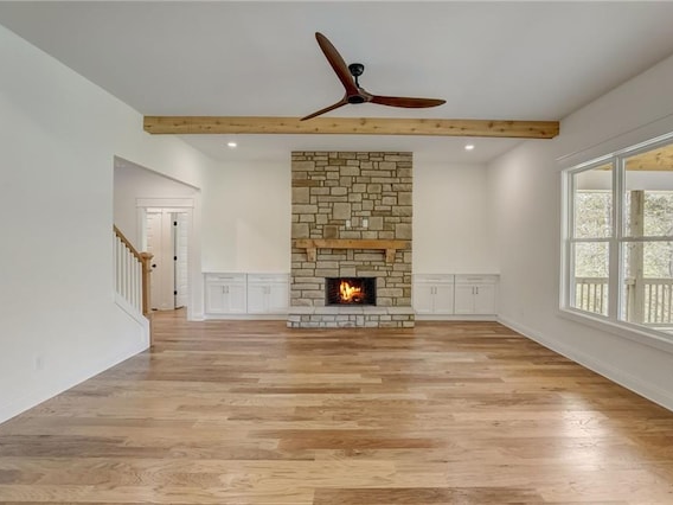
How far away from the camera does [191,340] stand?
4822mm

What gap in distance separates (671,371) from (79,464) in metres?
4.29

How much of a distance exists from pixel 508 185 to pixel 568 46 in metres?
3.17

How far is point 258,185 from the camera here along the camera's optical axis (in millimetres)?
6428

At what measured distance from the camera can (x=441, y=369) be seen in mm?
3573

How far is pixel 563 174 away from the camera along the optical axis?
4.07 metres

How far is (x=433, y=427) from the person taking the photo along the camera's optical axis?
7.90ft

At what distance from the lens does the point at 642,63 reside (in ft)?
8.93

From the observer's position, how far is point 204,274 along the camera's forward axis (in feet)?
20.1

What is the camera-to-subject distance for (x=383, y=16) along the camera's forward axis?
228 cm

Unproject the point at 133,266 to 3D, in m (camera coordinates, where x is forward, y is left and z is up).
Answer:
(4.25, 2.46, -0.17)

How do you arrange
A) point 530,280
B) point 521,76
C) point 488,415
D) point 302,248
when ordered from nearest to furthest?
point 488,415 < point 521,76 < point 530,280 < point 302,248

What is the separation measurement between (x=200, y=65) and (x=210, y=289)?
158 inches

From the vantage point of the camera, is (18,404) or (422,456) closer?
(422,456)

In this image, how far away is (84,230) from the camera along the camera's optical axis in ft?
11.2

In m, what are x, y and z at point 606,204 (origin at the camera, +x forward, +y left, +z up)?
(3.55, -2.93, 0.52)

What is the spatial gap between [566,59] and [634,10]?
0.61 m

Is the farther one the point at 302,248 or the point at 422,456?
the point at 302,248

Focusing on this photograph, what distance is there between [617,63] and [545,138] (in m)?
1.52

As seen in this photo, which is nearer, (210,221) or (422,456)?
(422,456)

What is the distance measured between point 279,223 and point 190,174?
170 centimetres

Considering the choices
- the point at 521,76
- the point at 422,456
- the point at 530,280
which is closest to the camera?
the point at 422,456

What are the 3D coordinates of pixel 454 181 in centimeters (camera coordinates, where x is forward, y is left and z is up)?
(633, -224, 134)
